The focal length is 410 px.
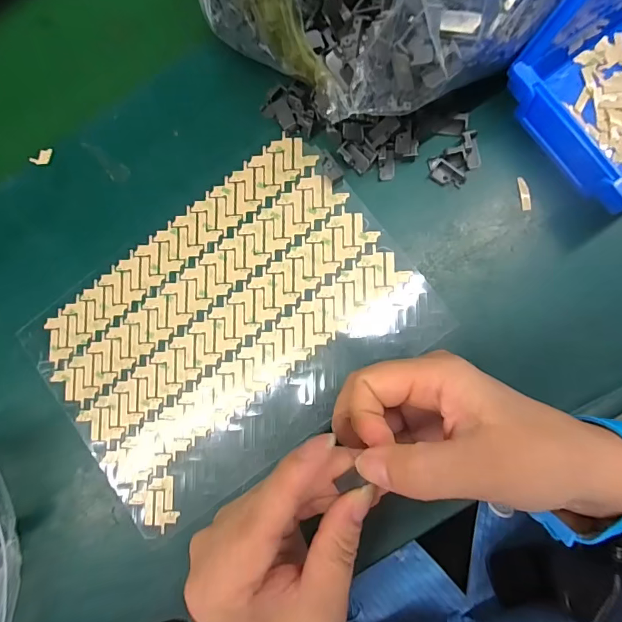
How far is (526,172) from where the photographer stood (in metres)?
0.261

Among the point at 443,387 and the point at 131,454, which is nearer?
the point at 443,387

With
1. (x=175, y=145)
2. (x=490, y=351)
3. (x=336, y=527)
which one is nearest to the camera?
(x=336, y=527)

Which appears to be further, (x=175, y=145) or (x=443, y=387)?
(x=175, y=145)

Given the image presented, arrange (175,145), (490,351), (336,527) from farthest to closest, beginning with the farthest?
(175,145) → (490,351) → (336,527)

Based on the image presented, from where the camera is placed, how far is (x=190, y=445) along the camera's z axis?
274mm

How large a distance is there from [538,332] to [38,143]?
36.8 centimetres

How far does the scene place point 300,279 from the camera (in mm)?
274

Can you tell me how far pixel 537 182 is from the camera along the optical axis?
0.853ft

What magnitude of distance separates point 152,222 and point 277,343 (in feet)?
0.397

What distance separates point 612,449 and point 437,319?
11.5 centimetres

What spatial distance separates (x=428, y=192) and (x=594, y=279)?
117mm

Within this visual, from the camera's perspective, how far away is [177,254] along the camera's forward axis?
284 mm

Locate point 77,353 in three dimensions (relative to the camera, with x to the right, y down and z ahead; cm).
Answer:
(-16.3, 2.9, 28.7)

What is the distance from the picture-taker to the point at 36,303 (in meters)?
0.291

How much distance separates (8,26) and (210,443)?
37.1cm

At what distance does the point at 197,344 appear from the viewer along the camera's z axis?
0.277 m

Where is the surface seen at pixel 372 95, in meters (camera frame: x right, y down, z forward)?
(0.033, -0.115, 0.220)

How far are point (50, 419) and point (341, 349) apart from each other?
20.7 centimetres

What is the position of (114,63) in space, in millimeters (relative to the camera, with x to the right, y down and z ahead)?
(-149, -188, 313)

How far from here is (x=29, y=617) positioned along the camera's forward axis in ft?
0.916

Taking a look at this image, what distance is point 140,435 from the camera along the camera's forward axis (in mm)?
279
